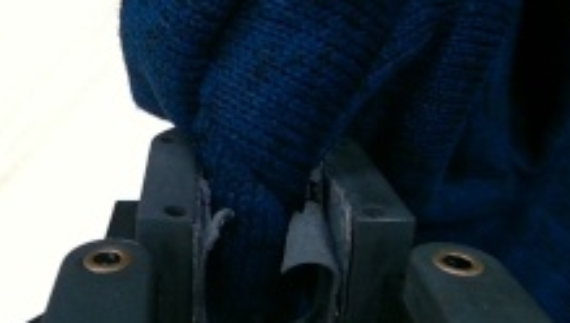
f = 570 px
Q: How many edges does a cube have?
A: Twelve edges
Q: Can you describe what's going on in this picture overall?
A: A dark gripper with two jaws reaches up from the bottom of the picture, with a bunched piece of blue knitted fabric between them. The fabric fills much of the upper middle and right, while the upper left is a bright, nearly white background. The lining on the inside of the jaws looks worn and is peeling away.
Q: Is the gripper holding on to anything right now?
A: Yes, a fold of dark blue knitted fabric is between its jaws.
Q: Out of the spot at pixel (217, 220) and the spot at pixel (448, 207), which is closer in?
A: spot at pixel (217, 220)
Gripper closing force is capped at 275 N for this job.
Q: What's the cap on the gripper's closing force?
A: The closing force is capped at 275 N.
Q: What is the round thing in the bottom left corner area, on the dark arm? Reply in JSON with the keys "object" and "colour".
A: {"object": "round metal fastener or bushing", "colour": "brassy"}
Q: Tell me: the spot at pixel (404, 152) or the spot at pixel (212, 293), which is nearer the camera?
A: spot at pixel (212, 293)
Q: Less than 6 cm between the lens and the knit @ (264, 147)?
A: No.
